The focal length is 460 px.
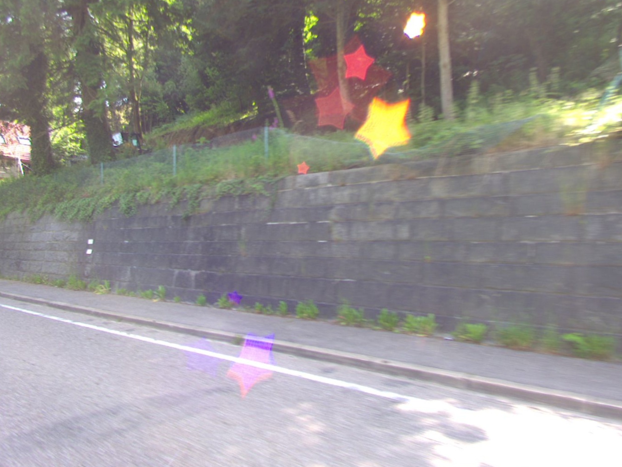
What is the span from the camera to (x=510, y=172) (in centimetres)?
620

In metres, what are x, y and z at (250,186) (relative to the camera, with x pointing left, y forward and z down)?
(1.18, 8.81, -0.88)

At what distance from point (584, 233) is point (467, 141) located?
6.03ft

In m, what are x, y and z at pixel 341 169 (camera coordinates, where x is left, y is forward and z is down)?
(-0.50, 7.87, -1.05)

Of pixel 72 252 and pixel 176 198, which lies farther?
pixel 72 252

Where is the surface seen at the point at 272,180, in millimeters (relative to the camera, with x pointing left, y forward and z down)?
(742, 8694, -972)

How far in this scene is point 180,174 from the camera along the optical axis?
11221 millimetres

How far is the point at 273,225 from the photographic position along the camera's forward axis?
8320 mm

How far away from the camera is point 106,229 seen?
11.7 meters

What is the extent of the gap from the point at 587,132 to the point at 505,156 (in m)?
0.91

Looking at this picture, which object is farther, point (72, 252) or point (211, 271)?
point (72, 252)

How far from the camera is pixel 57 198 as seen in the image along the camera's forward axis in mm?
14074

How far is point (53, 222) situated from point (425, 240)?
11.9 metres

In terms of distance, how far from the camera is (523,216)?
19.8 ft

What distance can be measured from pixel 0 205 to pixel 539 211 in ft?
58.7

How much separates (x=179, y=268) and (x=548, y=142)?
6.91 m

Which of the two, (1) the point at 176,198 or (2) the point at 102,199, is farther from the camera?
(2) the point at 102,199

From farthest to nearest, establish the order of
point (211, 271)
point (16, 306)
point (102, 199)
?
point (102, 199), point (16, 306), point (211, 271)

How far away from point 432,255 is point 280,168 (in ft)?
11.5

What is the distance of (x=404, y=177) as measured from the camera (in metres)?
7.01

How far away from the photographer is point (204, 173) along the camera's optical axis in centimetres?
1042

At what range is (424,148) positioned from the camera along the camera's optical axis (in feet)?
24.9

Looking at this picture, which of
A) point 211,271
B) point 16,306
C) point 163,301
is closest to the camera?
point 211,271
